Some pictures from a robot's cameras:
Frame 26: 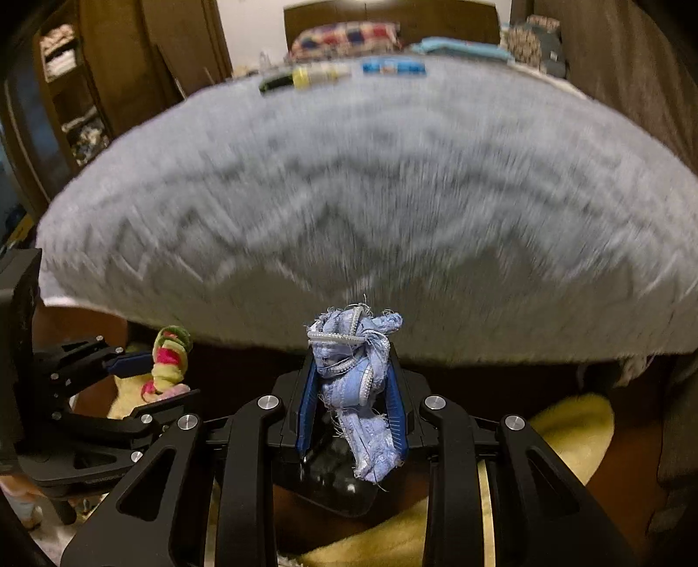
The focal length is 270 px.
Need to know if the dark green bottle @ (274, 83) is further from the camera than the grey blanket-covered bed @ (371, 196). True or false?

True

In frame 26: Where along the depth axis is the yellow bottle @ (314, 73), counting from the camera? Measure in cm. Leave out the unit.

26.2

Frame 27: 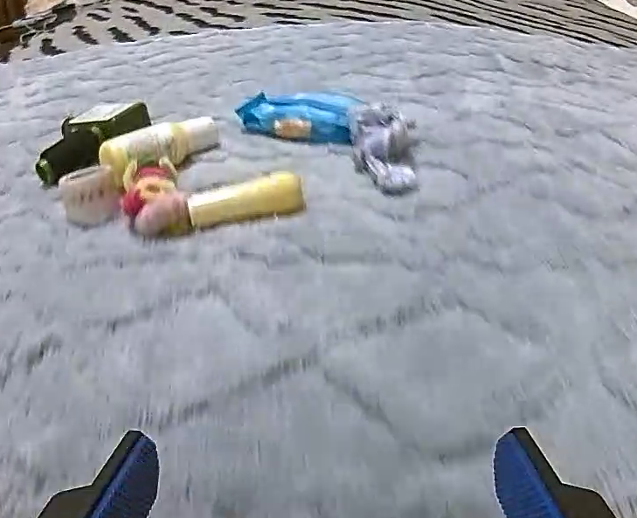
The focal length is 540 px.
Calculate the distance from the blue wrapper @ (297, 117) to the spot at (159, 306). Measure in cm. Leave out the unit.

18.5

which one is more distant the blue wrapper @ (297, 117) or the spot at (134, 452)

blue wrapper @ (297, 117)

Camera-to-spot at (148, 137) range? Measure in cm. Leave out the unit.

32.8

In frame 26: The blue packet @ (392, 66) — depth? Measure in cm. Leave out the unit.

27.3

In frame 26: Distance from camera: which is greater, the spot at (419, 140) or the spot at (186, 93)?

spot at (186, 93)

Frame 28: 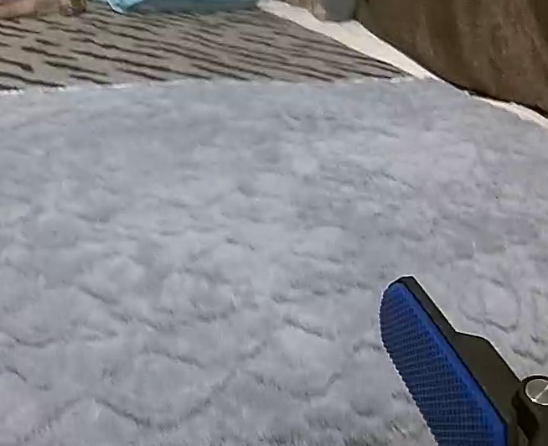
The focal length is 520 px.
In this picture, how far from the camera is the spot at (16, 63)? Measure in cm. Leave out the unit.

97.0

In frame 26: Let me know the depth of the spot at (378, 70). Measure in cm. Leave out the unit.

28.6

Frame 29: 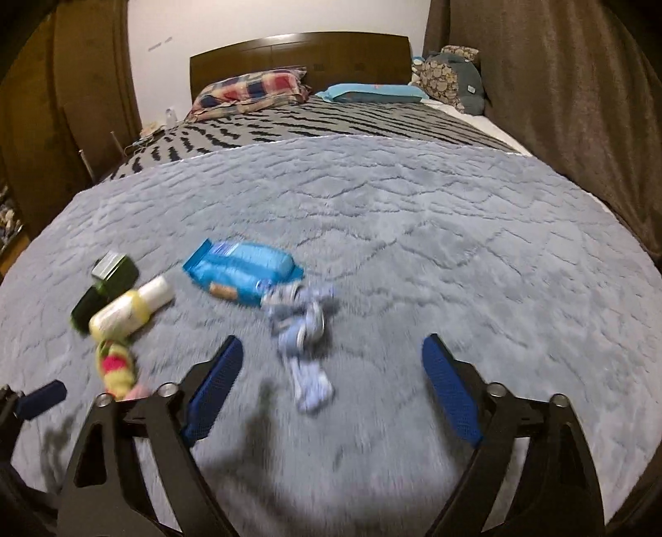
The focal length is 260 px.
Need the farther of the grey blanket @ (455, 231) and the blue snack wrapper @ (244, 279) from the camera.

grey blanket

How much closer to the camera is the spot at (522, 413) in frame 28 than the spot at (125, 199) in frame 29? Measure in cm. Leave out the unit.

29.0

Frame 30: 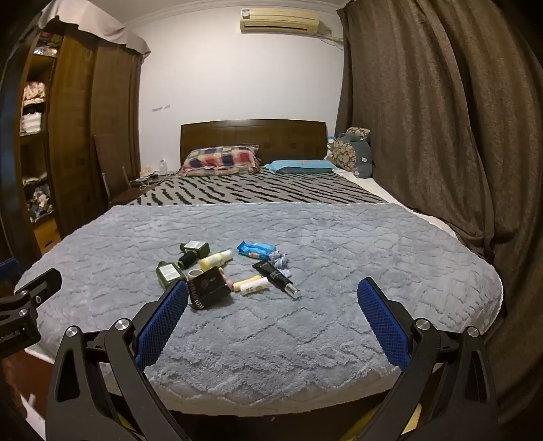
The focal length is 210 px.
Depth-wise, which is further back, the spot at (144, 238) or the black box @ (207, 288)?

spot at (144, 238)

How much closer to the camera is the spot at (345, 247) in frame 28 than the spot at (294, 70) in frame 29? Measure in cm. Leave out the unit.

68.2

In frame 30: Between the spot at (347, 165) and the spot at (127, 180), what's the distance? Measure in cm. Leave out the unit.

204.9

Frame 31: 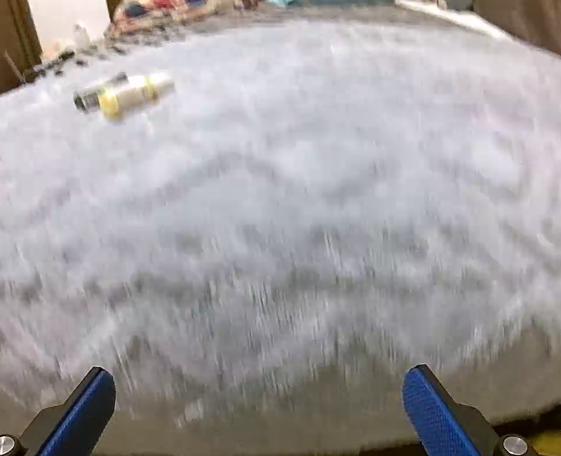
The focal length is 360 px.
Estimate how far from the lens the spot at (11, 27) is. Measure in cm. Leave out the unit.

138.8

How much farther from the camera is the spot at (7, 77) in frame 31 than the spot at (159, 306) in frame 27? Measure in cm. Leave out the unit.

110.6

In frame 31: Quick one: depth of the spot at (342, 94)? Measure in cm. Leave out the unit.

27.3

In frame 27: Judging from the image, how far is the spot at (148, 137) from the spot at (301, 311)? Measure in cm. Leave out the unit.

18.8

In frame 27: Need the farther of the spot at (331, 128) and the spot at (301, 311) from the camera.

spot at (331, 128)

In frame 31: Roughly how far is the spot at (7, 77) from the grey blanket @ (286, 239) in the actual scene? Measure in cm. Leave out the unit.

197.4

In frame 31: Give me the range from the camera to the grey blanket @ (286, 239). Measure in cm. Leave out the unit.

16.3

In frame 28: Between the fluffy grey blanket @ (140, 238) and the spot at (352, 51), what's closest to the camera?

fluffy grey blanket @ (140, 238)

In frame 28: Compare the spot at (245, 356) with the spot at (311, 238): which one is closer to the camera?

spot at (245, 356)

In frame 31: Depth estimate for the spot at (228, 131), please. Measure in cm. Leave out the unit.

23.1

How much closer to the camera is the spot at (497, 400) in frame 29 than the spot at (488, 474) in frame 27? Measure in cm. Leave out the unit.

9.1

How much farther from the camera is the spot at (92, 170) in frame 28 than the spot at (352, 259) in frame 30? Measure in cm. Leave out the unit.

8.4

